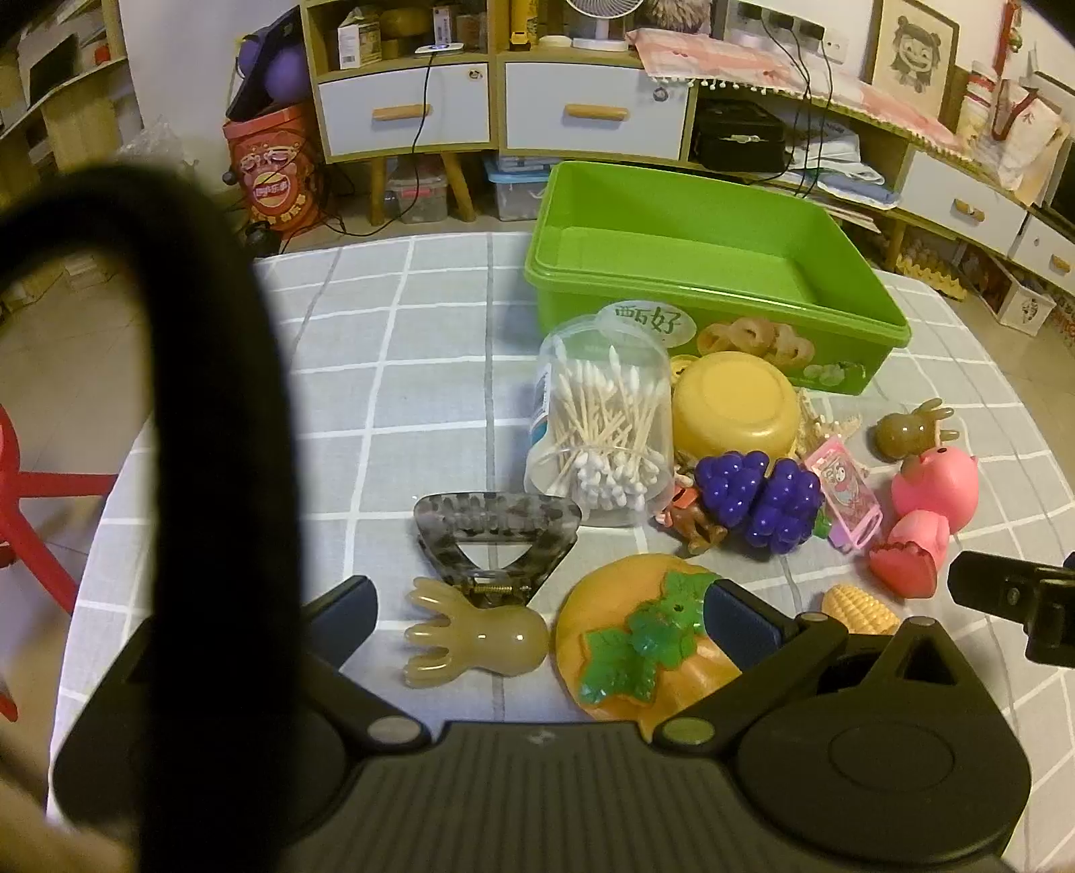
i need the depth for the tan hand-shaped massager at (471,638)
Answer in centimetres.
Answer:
Around 18.1 cm.
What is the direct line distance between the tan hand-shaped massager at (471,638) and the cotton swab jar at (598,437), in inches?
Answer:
Around 4.2 in.
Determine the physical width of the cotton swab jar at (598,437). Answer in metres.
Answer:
Around 0.062 m.
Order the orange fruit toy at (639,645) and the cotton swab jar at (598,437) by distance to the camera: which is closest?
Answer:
The orange fruit toy.
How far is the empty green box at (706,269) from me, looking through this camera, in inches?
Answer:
Around 15.3 in.
